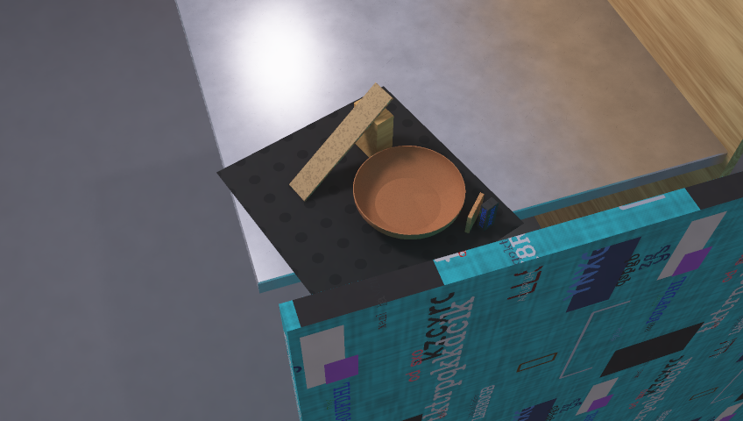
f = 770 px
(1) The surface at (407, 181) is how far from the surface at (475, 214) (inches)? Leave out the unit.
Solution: 5.0
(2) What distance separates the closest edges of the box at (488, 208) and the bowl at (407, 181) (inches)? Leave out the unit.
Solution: 1.0
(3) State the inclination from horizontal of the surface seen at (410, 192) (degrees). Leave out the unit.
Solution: 0
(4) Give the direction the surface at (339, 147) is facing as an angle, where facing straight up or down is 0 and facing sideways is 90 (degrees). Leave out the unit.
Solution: 35
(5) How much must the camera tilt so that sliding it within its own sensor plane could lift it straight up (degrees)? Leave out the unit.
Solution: 54
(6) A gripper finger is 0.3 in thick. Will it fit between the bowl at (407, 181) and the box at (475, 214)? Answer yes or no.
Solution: Yes.
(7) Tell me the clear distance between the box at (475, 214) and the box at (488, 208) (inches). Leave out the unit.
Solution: 0.2
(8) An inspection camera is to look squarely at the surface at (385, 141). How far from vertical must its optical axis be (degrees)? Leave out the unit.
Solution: 90
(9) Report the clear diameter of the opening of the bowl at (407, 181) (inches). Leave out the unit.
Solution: 6.5
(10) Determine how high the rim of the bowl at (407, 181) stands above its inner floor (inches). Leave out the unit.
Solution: 1.5
